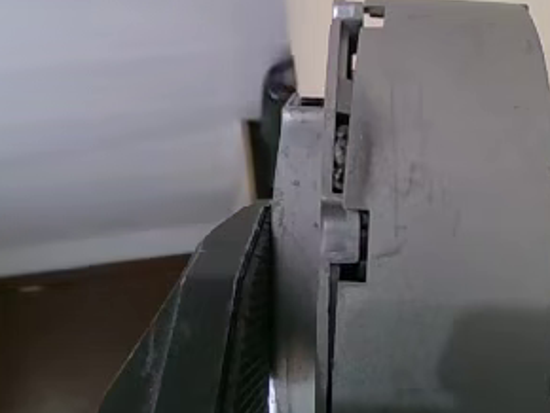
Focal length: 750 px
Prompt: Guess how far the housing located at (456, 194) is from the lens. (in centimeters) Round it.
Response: About 8 cm.

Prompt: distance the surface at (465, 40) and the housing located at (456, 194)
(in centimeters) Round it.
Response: Straight line: 2 cm.

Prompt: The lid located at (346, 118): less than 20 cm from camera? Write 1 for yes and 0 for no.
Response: 1

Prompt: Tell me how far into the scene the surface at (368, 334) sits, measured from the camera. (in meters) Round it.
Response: About 0.08 m from the camera.

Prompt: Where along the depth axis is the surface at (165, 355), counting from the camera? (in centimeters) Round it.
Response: Roughly 7 cm from the viewpoint.

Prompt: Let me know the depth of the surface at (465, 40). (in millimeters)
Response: Somewhere near 89 mm.

